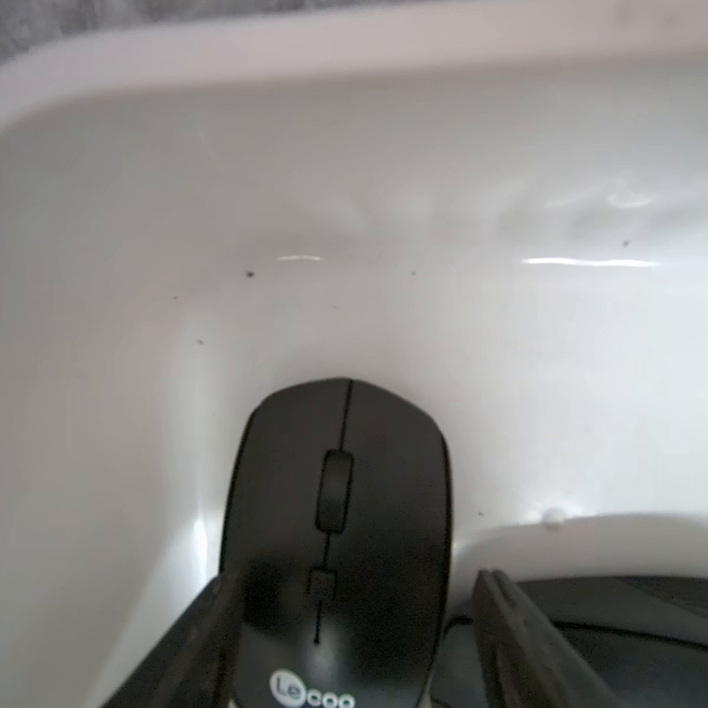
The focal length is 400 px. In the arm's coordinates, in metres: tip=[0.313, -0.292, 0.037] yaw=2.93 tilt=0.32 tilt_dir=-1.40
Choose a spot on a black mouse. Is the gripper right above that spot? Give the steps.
Black mouse: at (338, 505)
Spot straight below the gripper: (358, 587)
Gap right in the picture ≈ -0.004 m
Gap up in the picture ≈ 0.020 m
Picture right, in the arm's axes = (cos(yaw), sin(yaw)) = (cos(2.93), sin(2.93)) = (-0.978, 0.210)
Picture up, in the arm's axes = (-sin(yaw), cos(yaw)) = (-0.210, -0.978)
Move = gap right * picture right + gap up * picture up = -0.004 * (-0.978, 0.210) + 0.020 * (-0.210, -0.978) = (0.000, -0.020) m
Target = tip + move = (0.313, -0.292) + (0.000, -0.020) = (0.313, -0.312) m
Distance to move = sqrt(0.000^2 + (-0.020)^2) = 0.02000 m
Lined up (within 0.02 m)? 0.02000 >= 0.02, so no
